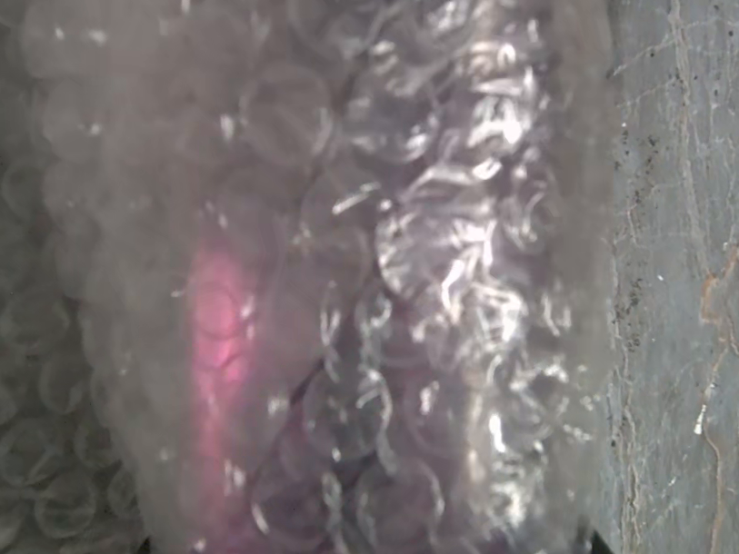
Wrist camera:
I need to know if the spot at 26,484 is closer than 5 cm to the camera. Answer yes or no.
No

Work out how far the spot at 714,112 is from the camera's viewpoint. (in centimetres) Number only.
17.8

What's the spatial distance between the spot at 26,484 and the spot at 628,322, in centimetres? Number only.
14.4

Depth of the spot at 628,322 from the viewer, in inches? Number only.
6.6

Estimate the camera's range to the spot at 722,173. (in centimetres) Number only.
18.4

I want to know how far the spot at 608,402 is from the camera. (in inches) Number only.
6.6

